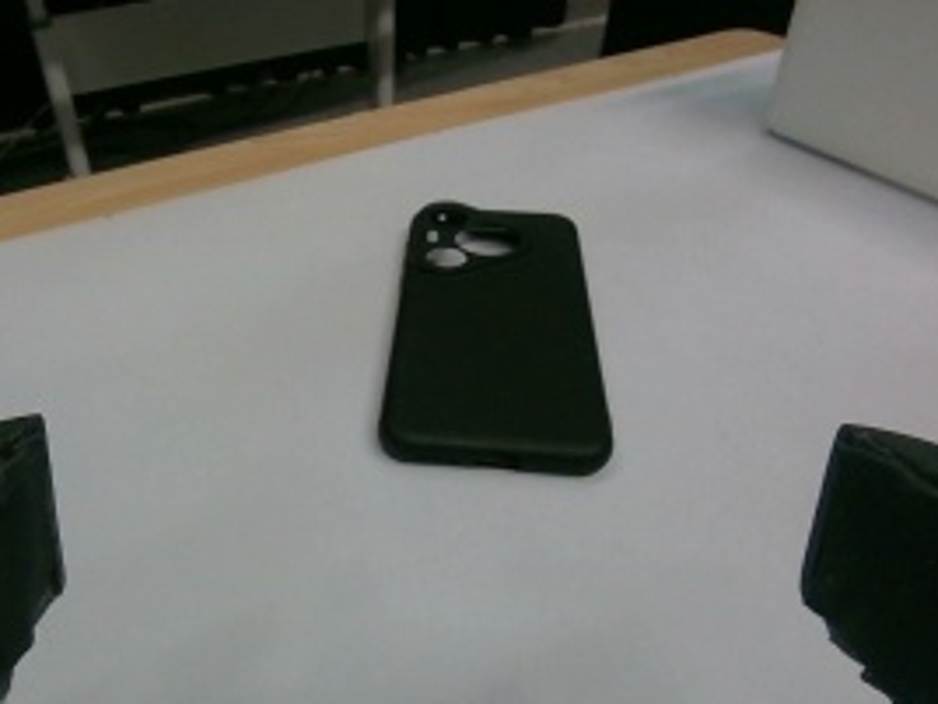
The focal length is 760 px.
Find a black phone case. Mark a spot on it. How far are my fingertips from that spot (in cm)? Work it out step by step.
Where the fingertips would meet: pixel (424, 472), depth ≈ 11.4 cm
Black phone case: pixel (498, 401), depth ≈ 26.2 cm
Ahead = object depth − fingertip depth = 26.2 − 11.4 = 14.8 cm
Right of the fingertips ≈ 3.8 cm
Down from the fingertips ≈ -1.5 cm
Total distance = √(ahead² + right² + down²) = √(14.8² + 3.8² + (-1.5)²) = 15.4 cm
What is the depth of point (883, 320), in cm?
31.1
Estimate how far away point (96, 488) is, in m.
0.25
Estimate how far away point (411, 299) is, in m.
0.31
